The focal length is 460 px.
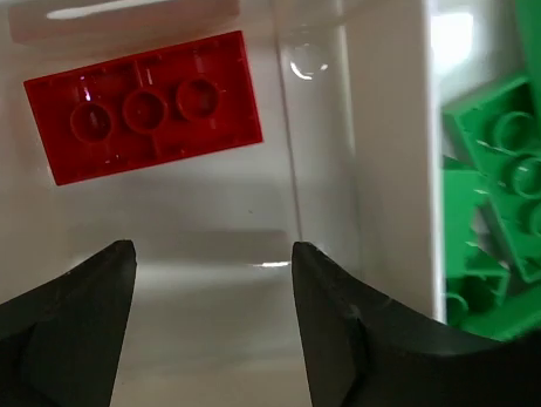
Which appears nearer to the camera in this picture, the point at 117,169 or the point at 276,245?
the point at 117,169

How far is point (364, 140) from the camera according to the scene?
146 millimetres

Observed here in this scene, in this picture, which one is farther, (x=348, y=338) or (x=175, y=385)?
(x=175, y=385)

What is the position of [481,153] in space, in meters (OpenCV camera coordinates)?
(0.066, -0.016, 0.149)

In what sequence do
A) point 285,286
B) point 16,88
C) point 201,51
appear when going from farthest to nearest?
point 285,286, point 16,88, point 201,51

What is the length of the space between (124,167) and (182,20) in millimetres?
46

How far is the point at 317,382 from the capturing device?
0.113 m

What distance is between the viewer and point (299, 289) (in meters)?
0.140

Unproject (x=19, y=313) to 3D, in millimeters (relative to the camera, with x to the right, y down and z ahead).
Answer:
(-48, 21, 83)

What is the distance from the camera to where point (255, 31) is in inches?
5.56

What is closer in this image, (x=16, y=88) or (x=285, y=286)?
(x=16, y=88)

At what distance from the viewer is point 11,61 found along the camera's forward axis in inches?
5.05

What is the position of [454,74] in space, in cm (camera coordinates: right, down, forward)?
(5.8, -4.1, 14.9)

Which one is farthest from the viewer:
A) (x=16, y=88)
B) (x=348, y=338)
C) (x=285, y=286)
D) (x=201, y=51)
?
(x=285, y=286)

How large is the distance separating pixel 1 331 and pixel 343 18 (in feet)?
0.405

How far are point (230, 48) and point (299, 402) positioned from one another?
14.5 centimetres

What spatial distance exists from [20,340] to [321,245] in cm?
11.4

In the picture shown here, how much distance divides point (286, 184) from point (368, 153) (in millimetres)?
31

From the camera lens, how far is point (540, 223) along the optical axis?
0.511 ft

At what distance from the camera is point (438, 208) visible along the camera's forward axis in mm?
97

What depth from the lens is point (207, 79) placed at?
12.2 cm

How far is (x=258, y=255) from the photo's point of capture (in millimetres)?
168
